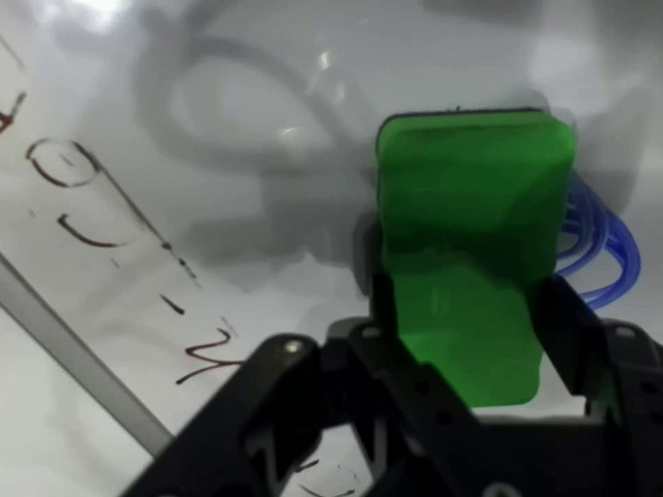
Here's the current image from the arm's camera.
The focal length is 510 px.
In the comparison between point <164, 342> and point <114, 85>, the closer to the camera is point <114, 85>.
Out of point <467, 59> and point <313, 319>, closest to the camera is point <467, 59>.
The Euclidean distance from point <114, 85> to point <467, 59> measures ten centimetres.
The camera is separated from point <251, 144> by sixteen centimetres.
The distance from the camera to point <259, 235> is seventeen centimetres.
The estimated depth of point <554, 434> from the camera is nine centimetres.
